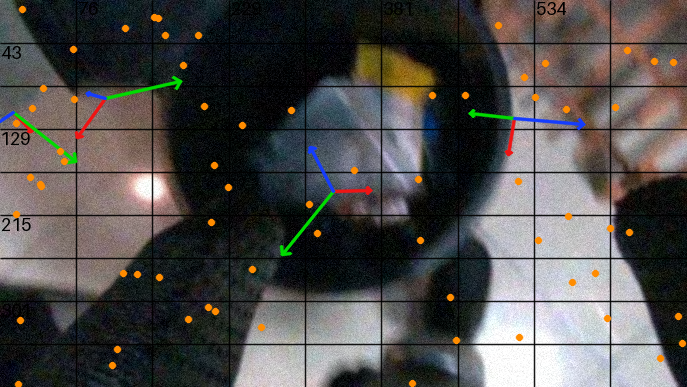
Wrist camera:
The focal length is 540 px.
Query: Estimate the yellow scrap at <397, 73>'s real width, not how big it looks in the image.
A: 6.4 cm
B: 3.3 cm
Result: B
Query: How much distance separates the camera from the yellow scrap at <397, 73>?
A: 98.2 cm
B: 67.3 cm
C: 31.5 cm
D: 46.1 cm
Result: D
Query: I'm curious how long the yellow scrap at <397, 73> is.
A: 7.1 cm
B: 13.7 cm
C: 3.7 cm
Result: A
